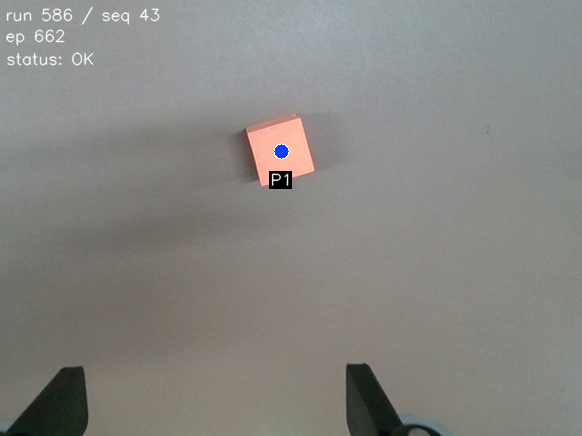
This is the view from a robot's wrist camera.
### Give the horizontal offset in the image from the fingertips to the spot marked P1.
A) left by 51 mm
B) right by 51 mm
B) right by 51 mm

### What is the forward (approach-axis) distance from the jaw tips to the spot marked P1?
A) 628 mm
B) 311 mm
B) 311 mm

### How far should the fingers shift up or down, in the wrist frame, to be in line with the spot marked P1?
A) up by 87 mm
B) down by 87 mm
A) up by 87 mm

